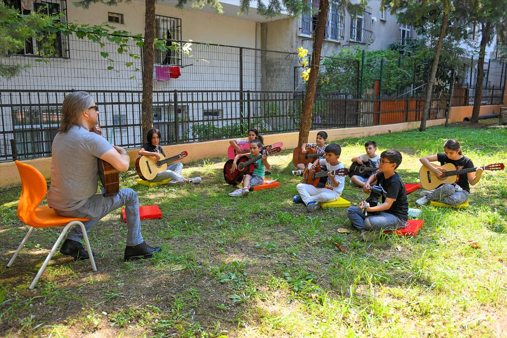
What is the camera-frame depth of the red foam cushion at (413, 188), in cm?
712.9
